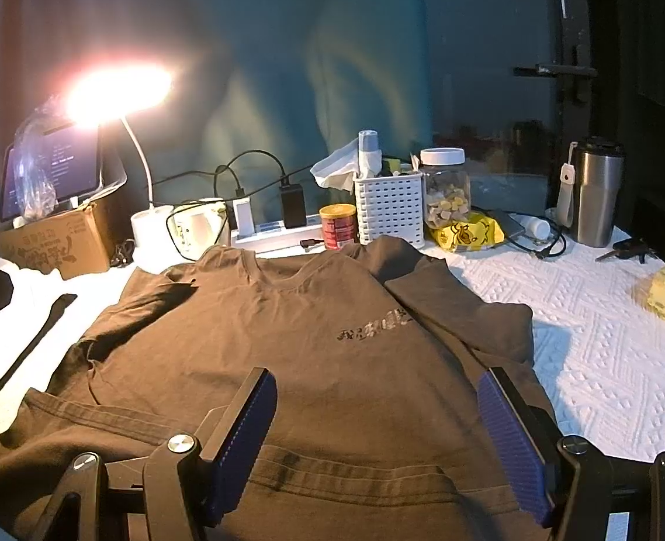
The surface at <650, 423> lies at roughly 19 cm from the camera.
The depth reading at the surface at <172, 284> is 46 cm.
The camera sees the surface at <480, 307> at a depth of 36 cm.
